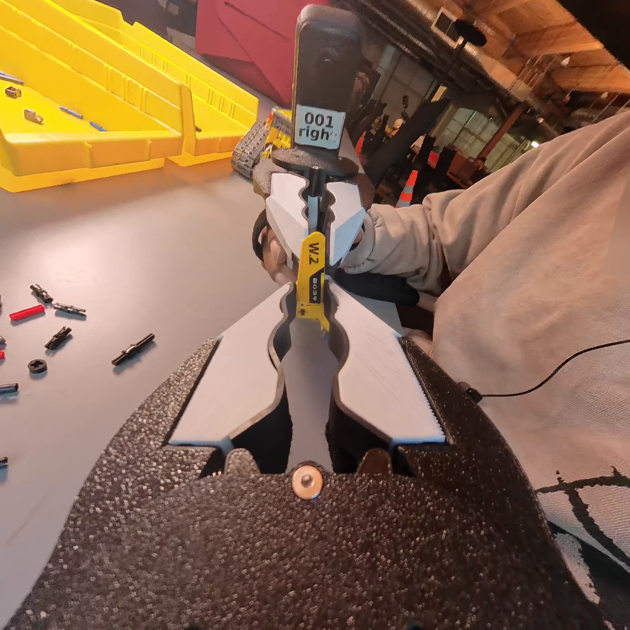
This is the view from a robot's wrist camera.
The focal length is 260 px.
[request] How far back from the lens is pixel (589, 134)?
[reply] 25.9 cm
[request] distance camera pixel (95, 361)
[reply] 16.8 cm
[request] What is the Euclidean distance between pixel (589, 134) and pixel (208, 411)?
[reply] 40.6 cm
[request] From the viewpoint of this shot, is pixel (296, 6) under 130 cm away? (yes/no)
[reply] Yes
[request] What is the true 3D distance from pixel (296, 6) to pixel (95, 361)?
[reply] 102.4 cm
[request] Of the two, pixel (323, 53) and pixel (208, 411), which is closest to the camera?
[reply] Pixel (208, 411)
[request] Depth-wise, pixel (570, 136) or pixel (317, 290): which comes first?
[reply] Pixel (317, 290)
